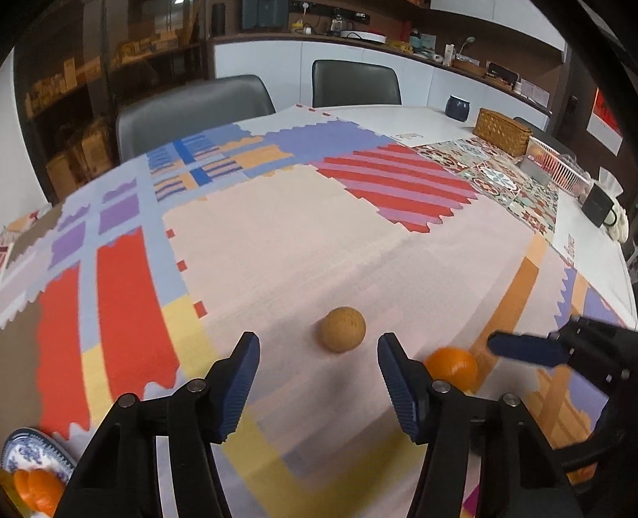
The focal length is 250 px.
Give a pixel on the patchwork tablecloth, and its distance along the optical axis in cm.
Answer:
(280, 240), 20.9 cm

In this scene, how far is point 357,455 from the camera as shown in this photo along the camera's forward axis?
0.334 feet

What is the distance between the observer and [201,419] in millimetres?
61

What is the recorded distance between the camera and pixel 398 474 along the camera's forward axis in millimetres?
93

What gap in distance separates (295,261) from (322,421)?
0.118 metres

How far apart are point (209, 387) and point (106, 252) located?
0.221m

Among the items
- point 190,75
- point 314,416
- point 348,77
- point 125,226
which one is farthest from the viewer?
point 190,75

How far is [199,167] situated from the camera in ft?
1.005

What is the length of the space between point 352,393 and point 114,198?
0.369 meters

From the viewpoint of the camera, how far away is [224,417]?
0.063 meters

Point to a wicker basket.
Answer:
(503, 131)

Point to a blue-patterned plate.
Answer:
[33, 450]

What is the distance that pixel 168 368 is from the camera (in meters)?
0.127

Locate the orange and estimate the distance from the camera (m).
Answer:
(451, 368), 0.112 m

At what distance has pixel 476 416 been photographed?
2.28 inches

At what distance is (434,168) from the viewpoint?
1.113ft

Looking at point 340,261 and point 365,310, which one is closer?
point 365,310

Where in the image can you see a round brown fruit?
[343,329]

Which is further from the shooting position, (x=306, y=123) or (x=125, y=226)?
(x=306, y=123)

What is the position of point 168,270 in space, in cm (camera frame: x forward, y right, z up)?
(18.0, -12.3, -0.8)

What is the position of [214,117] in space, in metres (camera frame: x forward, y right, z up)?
(0.453, -0.223, 0.309)

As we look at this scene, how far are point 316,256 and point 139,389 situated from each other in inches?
6.36
